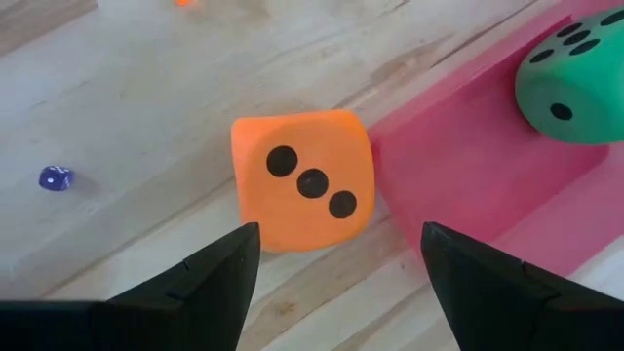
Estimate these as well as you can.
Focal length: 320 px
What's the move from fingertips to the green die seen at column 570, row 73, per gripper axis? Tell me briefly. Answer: You'd move 17.3 centimetres right, 5.0 centimetres up and 14.1 centimetres forward.
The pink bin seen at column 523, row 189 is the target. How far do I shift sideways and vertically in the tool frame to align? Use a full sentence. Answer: It's 19.5 centimetres right and 6.1 centimetres down in the gripper's frame.
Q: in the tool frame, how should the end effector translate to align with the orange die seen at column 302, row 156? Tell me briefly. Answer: The offset is 1.7 centimetres left and 0.7 centimetres up.
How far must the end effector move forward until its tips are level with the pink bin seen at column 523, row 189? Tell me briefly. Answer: Close to 19.2 centimetres.
